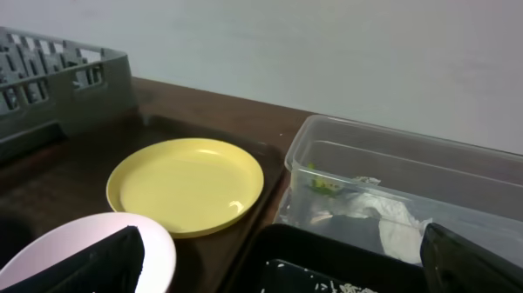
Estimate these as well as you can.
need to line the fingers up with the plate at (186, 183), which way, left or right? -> left
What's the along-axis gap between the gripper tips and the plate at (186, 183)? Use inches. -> 9.6 inches
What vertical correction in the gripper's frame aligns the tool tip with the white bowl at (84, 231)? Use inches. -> down 3.7 inches
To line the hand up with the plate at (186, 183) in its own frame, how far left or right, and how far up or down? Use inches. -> left 4.7 inches and down 4.9 inches
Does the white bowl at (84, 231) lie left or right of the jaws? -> left
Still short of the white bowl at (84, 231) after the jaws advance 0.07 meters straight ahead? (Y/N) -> Y
